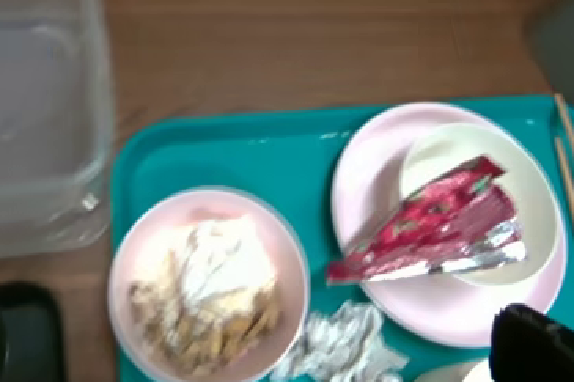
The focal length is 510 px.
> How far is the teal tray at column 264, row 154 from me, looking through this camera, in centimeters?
~39.9 centimeters.
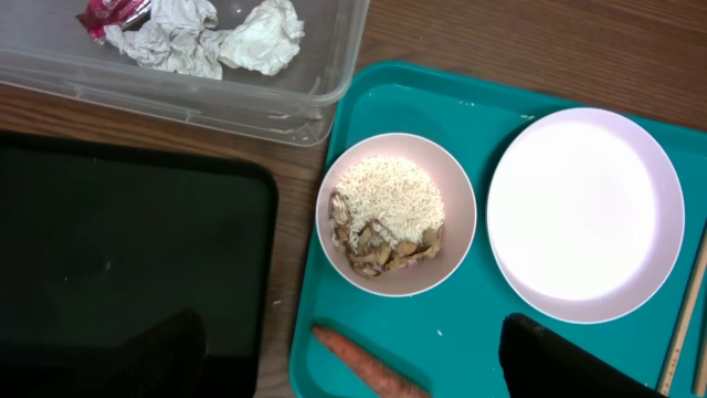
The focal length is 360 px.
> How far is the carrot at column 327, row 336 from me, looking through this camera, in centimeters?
~29.2 centimeters.
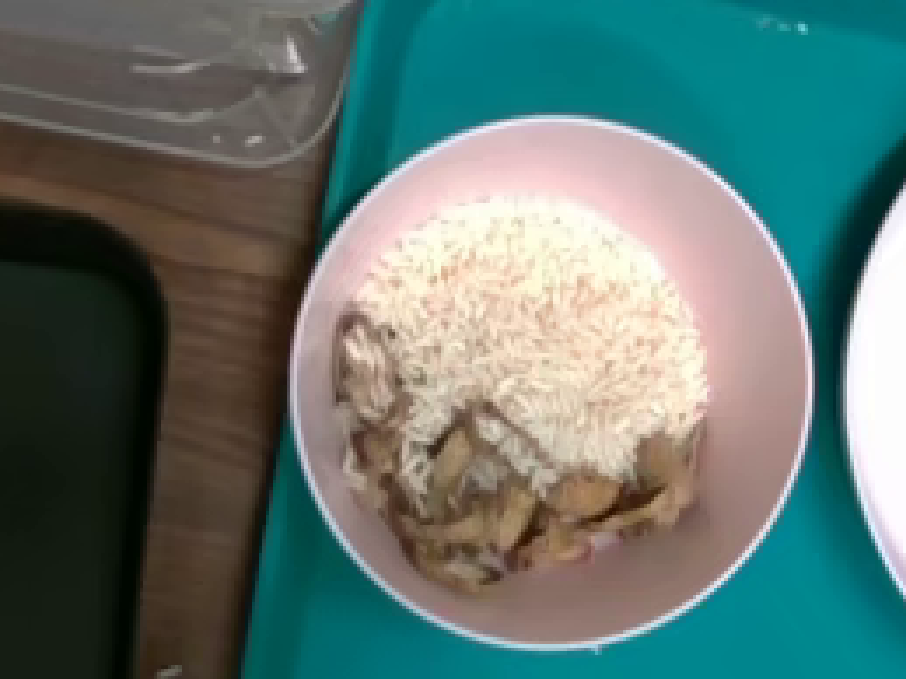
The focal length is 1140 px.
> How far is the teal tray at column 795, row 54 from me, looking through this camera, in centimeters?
~30.9 centimeters.
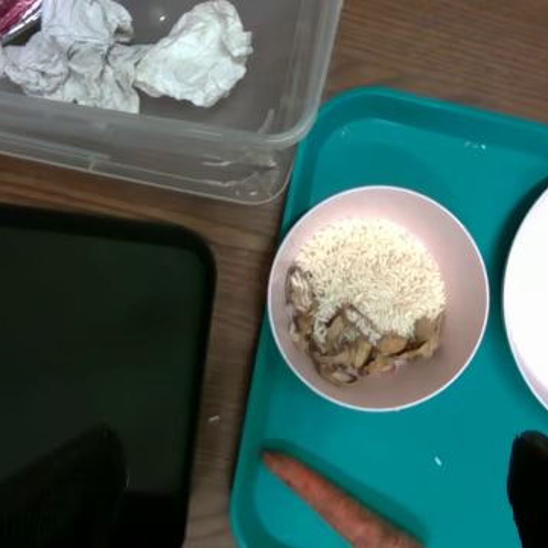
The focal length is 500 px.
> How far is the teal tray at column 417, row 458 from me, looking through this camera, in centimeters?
~31.2 centimeters.
